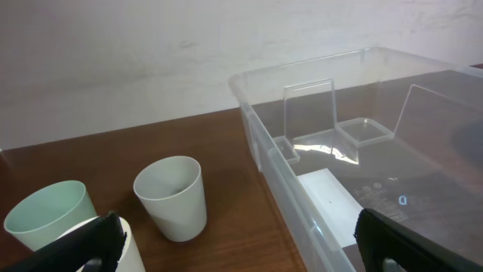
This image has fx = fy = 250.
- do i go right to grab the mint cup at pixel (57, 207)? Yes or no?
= No
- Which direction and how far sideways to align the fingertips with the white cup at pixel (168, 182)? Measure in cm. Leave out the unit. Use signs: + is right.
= -9.6
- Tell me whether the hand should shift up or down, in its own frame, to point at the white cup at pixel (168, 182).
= down
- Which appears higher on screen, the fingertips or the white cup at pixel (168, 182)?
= The white cup at pixel (168, 182)
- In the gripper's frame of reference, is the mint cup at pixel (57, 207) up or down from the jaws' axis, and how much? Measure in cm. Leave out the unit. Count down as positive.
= 14.0
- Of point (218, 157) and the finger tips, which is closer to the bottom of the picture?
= The finger tips
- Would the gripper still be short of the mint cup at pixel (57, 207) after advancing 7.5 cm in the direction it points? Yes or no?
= Yes
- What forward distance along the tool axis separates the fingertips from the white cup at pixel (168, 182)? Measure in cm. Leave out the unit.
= 19.1
